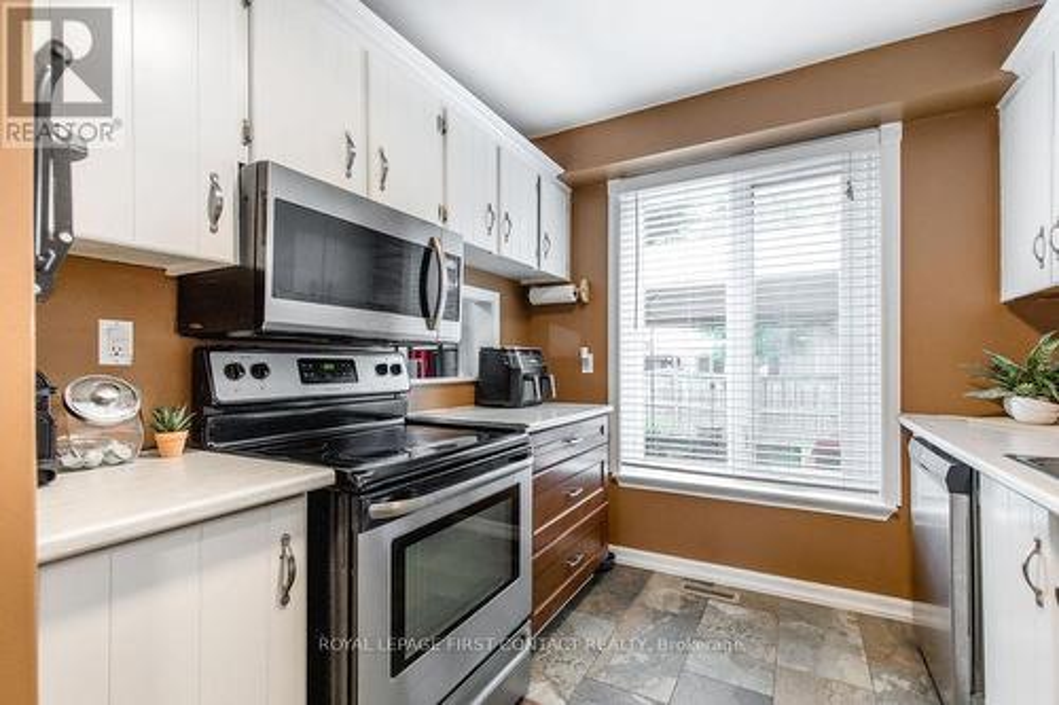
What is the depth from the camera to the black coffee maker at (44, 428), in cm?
103.2
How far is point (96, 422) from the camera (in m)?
1.224
